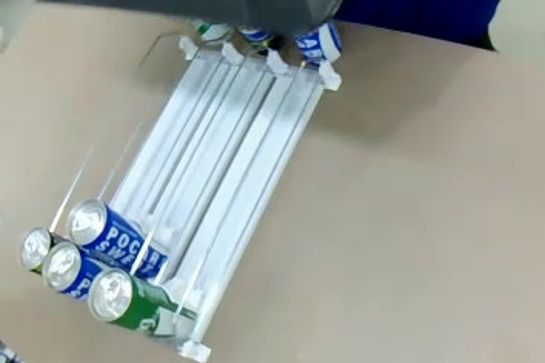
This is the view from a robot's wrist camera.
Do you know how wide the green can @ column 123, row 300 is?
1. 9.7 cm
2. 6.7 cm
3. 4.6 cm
3
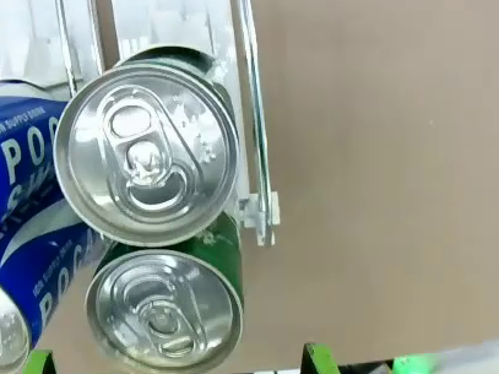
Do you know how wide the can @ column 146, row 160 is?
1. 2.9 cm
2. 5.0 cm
2
